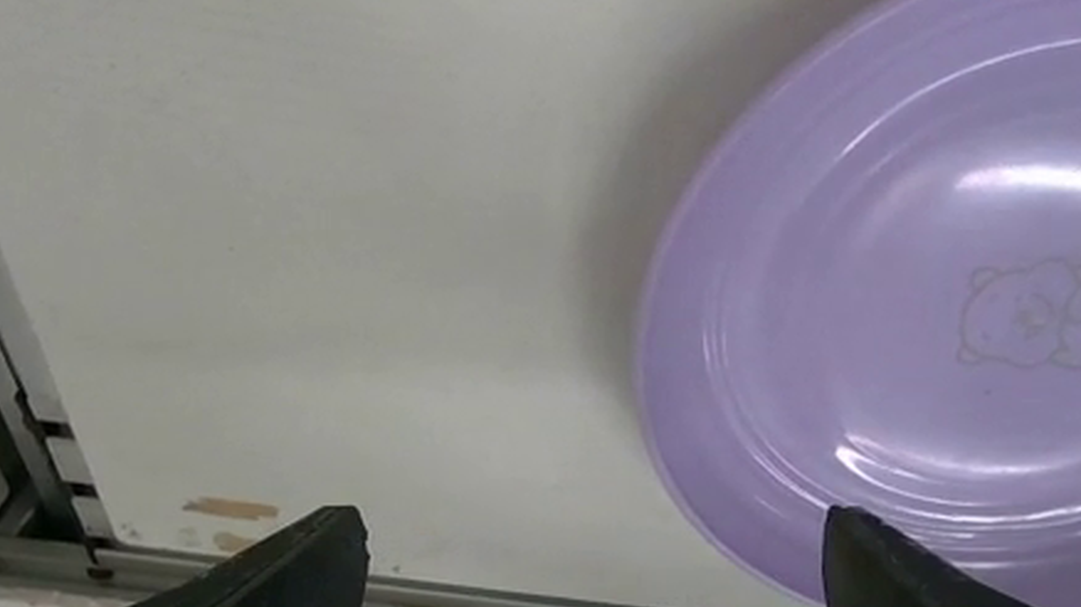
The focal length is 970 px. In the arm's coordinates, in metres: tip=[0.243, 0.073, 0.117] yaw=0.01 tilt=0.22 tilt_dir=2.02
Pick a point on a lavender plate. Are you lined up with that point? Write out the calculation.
Lavender plate: at (1062, 284)
Going straight down, the gripper lands at: (639, 215)
Gap right in the image ≈ 0.102 m
Gap up in the image ≈ -0.014 m
Image right, in the arm's axes = (cos(yaw), sin(yaw)) = (cos(0.01), sin(0.01)) = (1.000, 0.010)
Image up, in the arm's axes = (-sin(yaw), cos(yaw)) = (-0.010, 1.000)
Move = gap right * image right + gap up * image up = 0.102 * (1.000, 0.010) + (-0.014) * (-0.010, 1.000) = (0.102, -0.013) m
New position = tip + move = (0.243, 0.073) + (0.102, -0.013) = (0.345, 0.060) m
Distance to move = sqrt(0.102^2 + (-0.013)^2) = 0.103 m
Lined up (within 0.02 m)? 0.103 >= 0.02, so no
